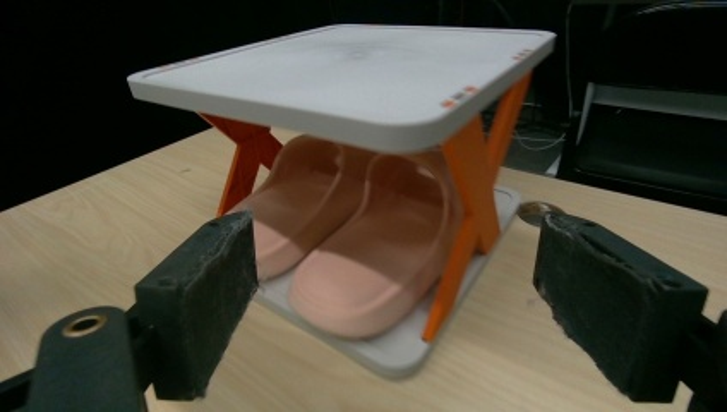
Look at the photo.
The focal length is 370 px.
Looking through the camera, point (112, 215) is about 43 centimeters away.
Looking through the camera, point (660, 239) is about 34 centimeters away.
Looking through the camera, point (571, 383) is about 23 centimeters away.
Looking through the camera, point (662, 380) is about 7 centimeters away.
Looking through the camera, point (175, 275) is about 7 centimeters away.
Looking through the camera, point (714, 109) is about 134 centimeters away.
